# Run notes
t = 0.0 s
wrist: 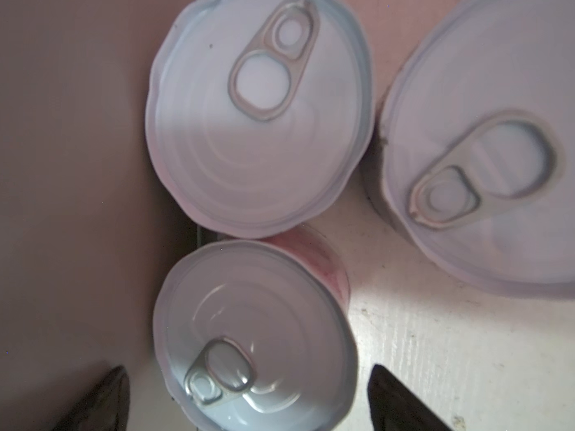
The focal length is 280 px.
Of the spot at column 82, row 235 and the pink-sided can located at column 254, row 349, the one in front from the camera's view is the spot at column 82, row 235.
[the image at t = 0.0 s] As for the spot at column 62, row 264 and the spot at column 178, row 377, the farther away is the spot at column 178, row 377.
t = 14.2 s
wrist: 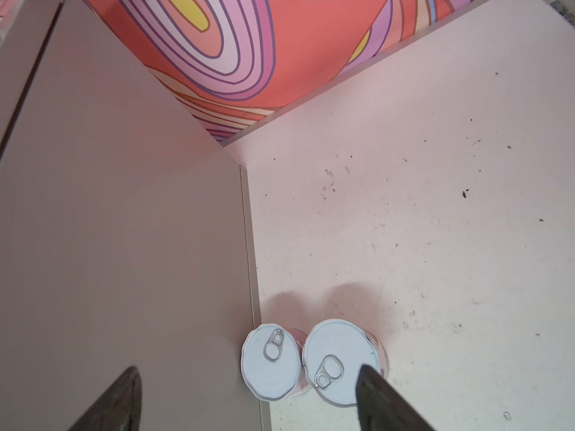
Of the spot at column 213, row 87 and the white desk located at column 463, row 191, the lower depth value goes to the white desk located at column 463, row 191.
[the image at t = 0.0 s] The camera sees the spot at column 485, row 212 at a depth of 0.08 metres.
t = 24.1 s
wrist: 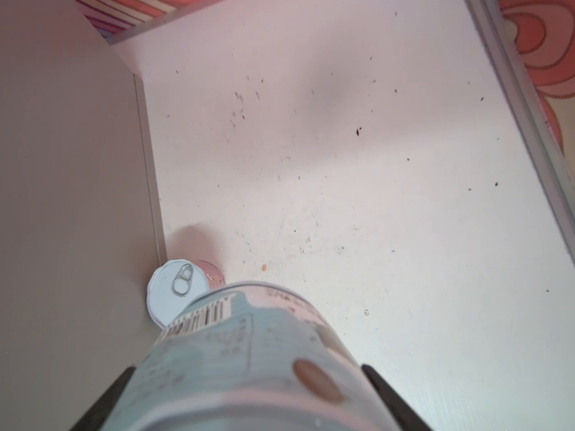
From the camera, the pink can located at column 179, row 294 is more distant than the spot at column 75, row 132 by 0.05 metres.
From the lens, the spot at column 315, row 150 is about 0.37 metres away.
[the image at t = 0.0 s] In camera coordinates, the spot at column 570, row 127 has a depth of 0.08 metres.
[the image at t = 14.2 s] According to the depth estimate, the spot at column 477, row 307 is 0.31 metres from the camera.
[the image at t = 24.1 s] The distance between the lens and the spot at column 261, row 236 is 0.36 metres.
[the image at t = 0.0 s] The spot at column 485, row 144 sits 0.08 metres from the camera.
